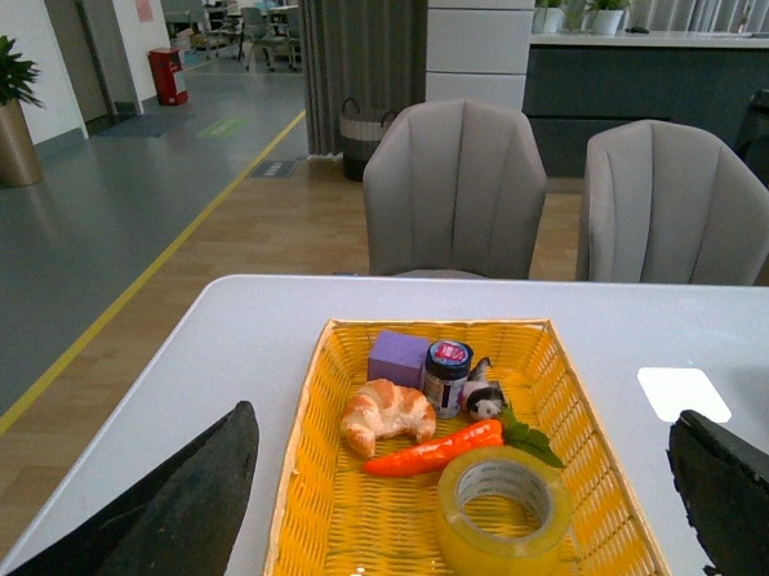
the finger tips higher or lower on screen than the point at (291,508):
higher
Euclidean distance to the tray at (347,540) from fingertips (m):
0.374
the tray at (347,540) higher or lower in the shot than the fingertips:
lower
